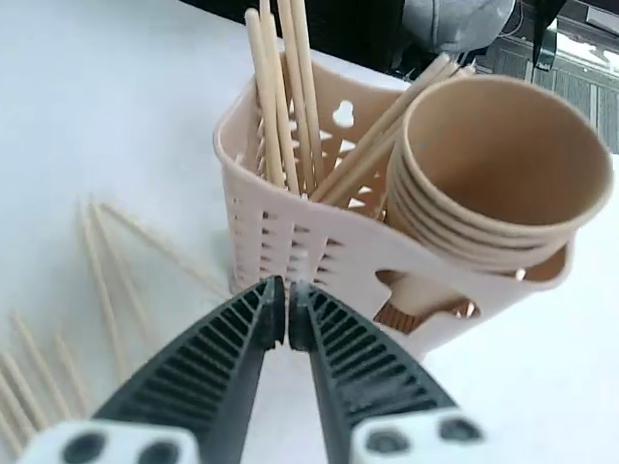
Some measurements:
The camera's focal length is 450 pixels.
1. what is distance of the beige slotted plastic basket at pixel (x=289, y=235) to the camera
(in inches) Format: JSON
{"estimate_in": 8.4}
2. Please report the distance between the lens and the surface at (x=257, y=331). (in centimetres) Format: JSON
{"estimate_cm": 11.6}
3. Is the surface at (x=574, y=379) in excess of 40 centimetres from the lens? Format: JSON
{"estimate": false}
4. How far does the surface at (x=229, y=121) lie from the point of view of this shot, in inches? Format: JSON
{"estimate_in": 7.8}
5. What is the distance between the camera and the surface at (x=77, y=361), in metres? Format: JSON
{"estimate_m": 0.288}
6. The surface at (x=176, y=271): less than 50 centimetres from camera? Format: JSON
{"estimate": true}
